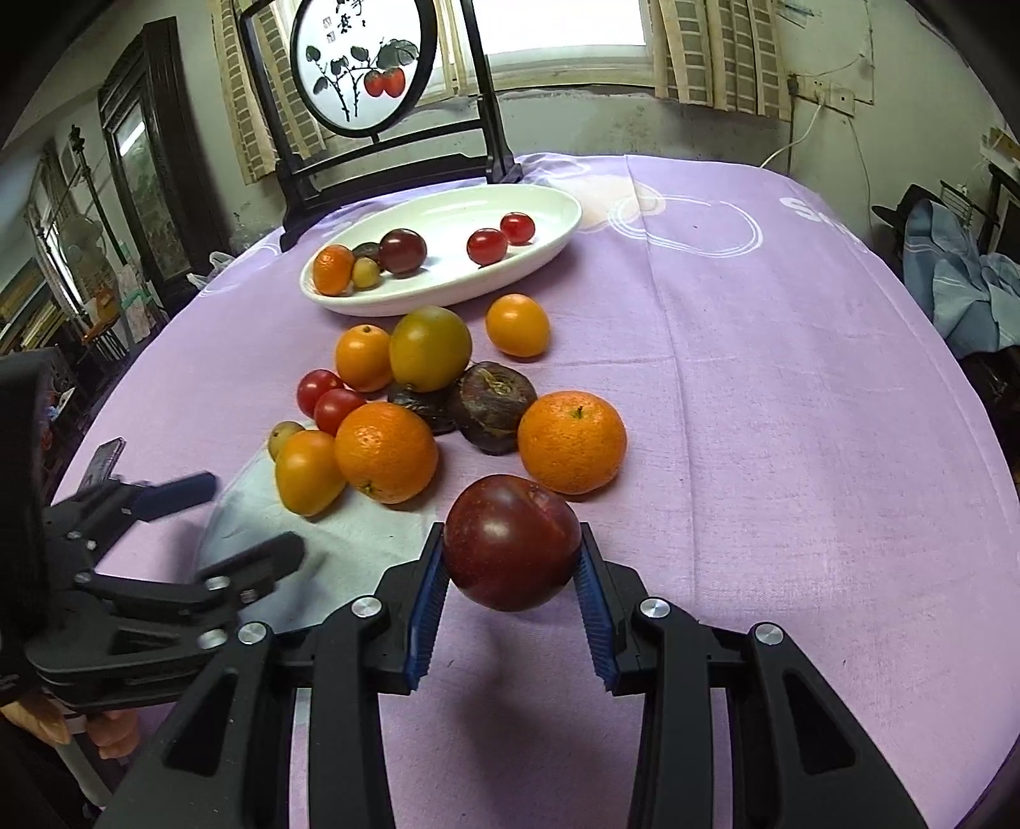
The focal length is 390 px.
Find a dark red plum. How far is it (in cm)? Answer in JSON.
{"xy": [511, 542], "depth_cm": 9.5}
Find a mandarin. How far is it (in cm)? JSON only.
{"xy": [572, 442], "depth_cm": 14.4}
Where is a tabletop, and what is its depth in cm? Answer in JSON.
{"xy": [796, 415], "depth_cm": 16.2}
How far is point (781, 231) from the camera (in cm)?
27.8
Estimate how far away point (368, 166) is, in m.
0.982
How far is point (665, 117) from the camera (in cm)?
71.7
